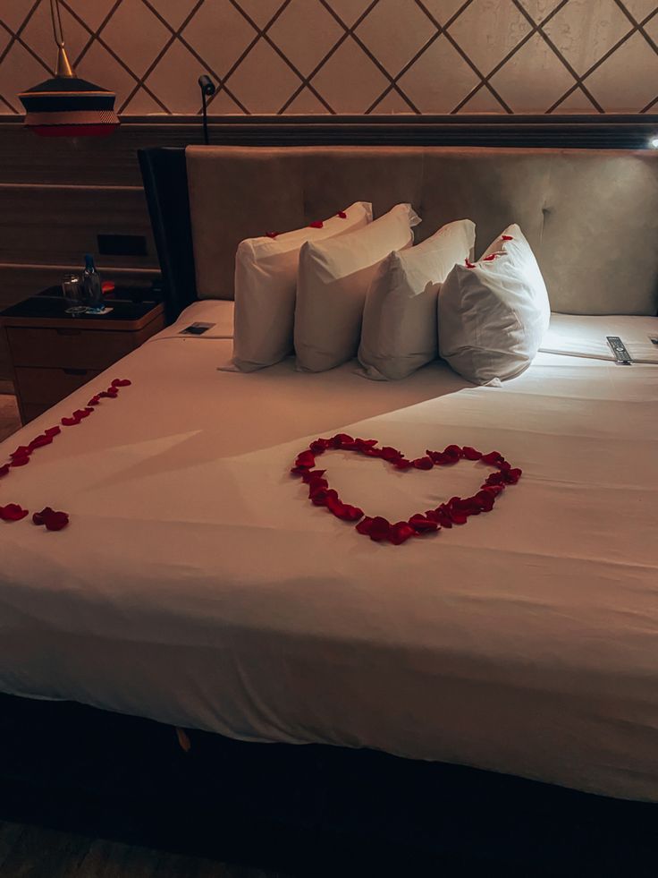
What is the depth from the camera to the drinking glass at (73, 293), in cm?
253.1
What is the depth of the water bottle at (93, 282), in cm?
254.3
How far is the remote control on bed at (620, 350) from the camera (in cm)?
200.4
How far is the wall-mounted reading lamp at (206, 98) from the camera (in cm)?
249.8
